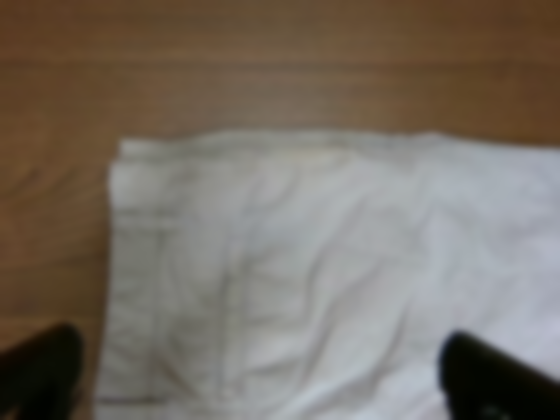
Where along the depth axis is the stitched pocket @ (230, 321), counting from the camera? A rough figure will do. roughly 33 centimetres
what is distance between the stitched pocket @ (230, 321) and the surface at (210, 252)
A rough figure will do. roughly 6 centimetres
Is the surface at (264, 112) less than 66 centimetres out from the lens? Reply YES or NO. YES
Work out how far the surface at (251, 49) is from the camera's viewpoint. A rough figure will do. roughly 34 centimetres
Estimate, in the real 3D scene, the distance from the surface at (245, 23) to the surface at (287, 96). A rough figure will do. roughly 8 centimetres
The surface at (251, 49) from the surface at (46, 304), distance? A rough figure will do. roughly 28 centimetres
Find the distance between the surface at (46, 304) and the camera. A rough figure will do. roughly 30 centimetres
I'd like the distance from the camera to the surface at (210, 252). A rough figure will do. roughly 33 centimetres
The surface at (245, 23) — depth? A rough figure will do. roughly 34 centimetres
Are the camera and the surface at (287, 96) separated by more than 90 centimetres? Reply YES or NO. NO
